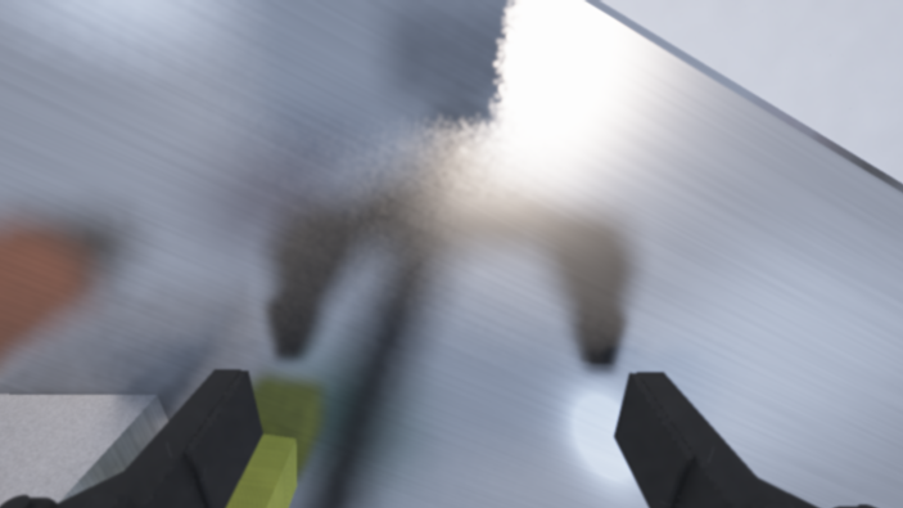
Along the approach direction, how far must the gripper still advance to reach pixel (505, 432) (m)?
0.016
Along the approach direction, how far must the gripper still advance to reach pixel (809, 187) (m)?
0.011
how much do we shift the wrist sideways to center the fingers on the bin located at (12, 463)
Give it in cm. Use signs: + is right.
-11.8
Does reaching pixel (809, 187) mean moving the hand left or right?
right
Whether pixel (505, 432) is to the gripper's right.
Yes
